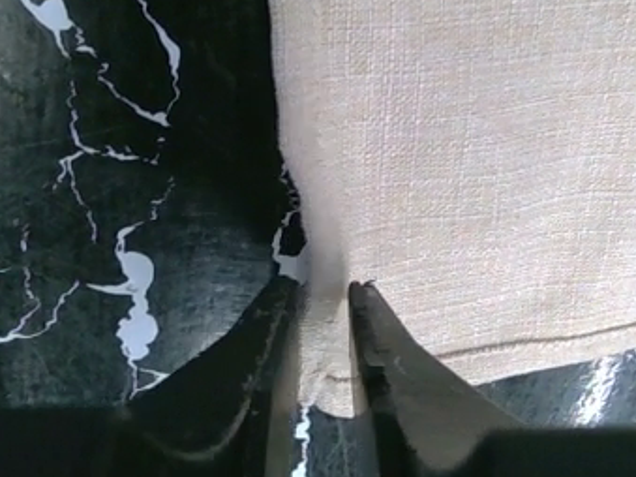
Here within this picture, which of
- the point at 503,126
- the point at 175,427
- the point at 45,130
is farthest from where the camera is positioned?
the point at 503,126

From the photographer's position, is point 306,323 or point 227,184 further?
point 306,323

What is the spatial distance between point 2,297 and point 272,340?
7.1cm

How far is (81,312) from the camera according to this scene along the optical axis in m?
0.155

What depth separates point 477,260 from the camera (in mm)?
172

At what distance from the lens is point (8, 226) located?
14.1 cm

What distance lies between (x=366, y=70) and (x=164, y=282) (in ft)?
0.201

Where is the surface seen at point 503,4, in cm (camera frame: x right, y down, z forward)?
(3.6, -4.6, 14.0)

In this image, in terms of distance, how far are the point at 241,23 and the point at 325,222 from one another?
0.046m

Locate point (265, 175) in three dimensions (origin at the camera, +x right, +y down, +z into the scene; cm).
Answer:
(-1.1, -1.3, 14.8)

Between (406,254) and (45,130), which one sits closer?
(45,130)

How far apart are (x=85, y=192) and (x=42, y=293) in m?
0.025

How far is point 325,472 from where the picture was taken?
0.660 ft

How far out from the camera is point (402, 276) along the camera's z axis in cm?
16.9

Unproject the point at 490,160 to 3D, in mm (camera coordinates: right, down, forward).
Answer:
(38, -17, 158)

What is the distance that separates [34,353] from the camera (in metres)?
0.159

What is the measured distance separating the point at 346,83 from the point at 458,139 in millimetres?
29

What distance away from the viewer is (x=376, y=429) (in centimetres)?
7.7

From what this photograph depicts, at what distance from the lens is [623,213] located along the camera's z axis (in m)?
0.175

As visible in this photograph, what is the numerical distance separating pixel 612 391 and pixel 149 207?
145 millimetres

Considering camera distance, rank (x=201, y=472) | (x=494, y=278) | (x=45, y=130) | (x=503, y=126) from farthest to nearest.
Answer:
1. (x=494, y=278)
2. (x=503, y=126)
3. (x=45, y=130)
4. (x=201, y=472)

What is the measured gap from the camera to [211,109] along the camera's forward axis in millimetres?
138
